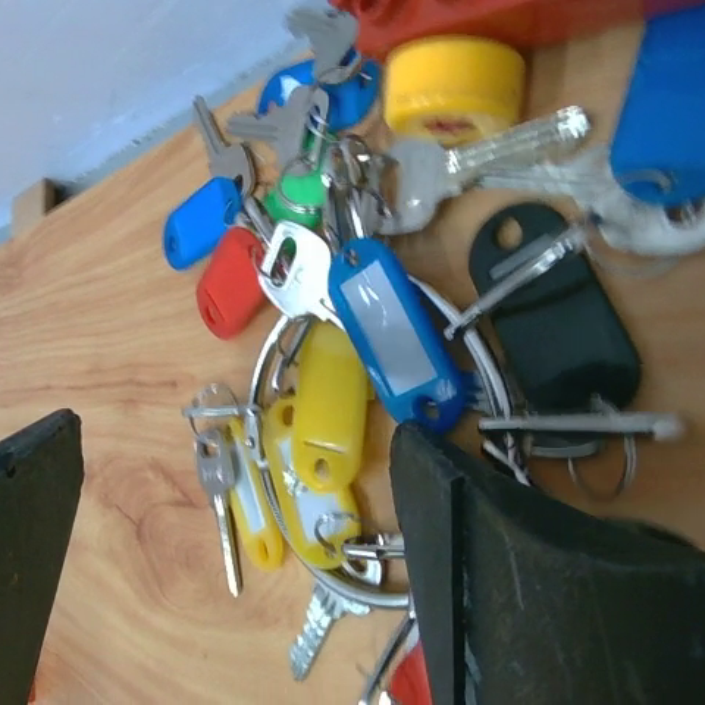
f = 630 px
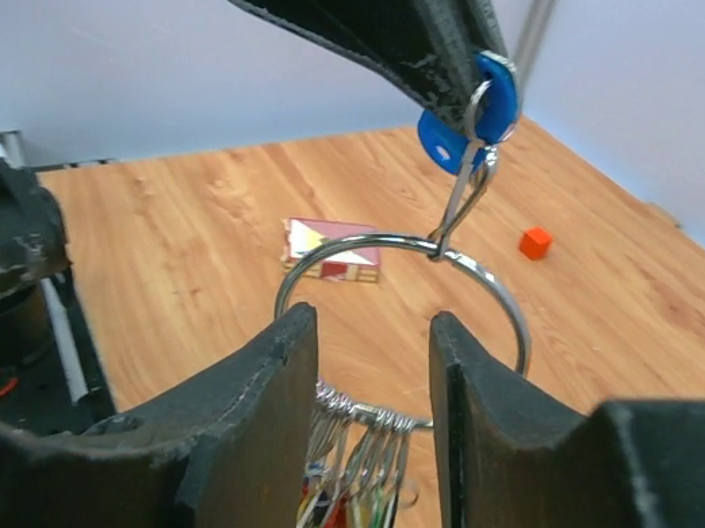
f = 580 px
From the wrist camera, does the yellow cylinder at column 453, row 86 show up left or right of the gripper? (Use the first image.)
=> right
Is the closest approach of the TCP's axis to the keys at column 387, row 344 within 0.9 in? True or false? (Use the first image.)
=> False
